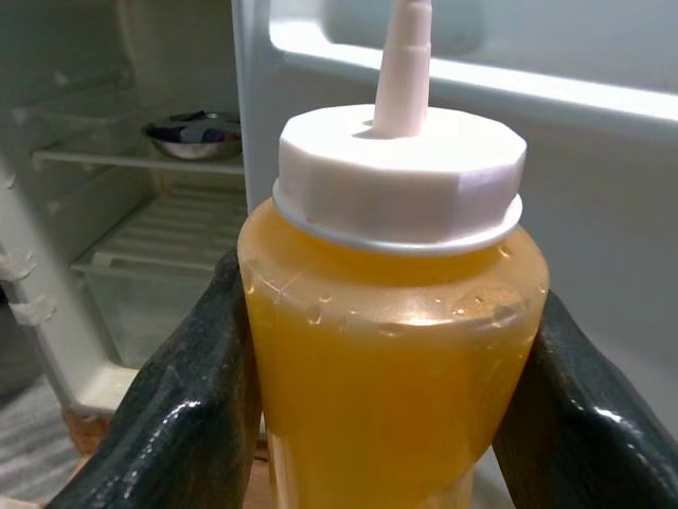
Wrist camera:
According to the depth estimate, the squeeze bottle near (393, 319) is 2 inches from the camera.
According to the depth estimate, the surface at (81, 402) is 28 inches from the camera.
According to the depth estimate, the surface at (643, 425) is 2 inches from the camera.
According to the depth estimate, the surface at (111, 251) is 26 inches from the camera.
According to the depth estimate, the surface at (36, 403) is 39 inches from the camera.
